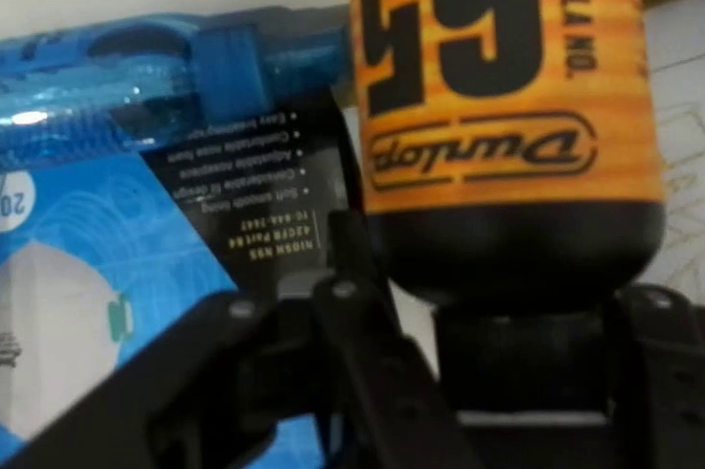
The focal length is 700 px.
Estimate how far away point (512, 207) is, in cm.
10.4
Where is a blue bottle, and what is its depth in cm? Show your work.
Pixel: (57, 97)
Edge pixels: (79, 28), (101, 155)
Apparent size = √((101 - 79)² + (155 - 28)²) = 129 px
Physical size ≈ 3.1 cm
Distance from the camera = focal length · physical size / apparent size = 700 · 3.1 / 129 = 16.8 cm
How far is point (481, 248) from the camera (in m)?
0.106
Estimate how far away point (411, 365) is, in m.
0.098
